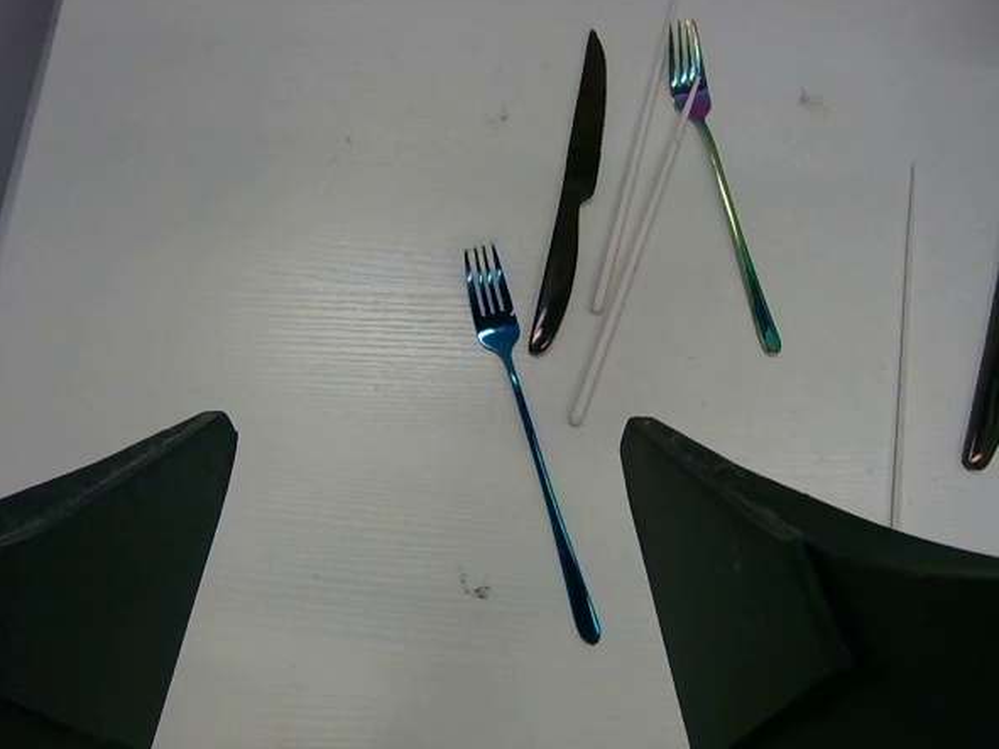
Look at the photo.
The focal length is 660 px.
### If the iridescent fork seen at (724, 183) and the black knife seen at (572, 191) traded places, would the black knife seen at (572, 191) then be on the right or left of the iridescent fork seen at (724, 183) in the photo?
right

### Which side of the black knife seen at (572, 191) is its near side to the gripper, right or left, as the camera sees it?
left

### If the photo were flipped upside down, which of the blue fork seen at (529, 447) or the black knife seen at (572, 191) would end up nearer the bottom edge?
the black knife

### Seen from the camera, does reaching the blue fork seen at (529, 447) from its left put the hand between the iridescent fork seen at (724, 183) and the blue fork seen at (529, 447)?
no

